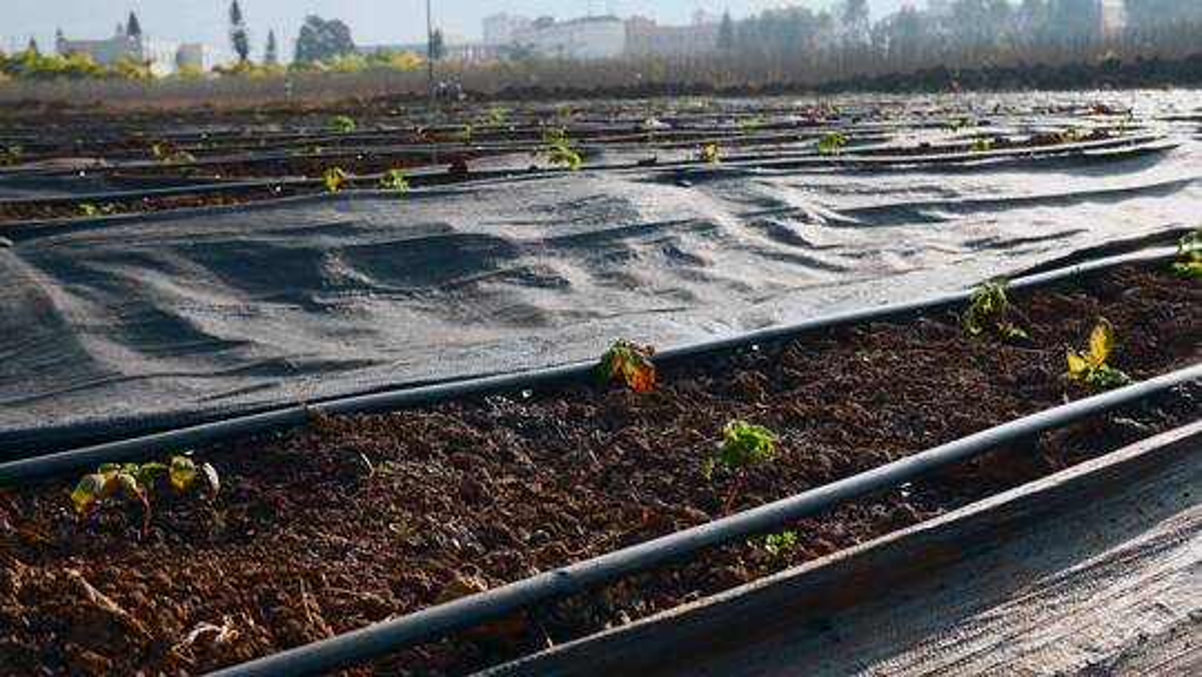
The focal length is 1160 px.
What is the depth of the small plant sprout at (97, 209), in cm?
628.5
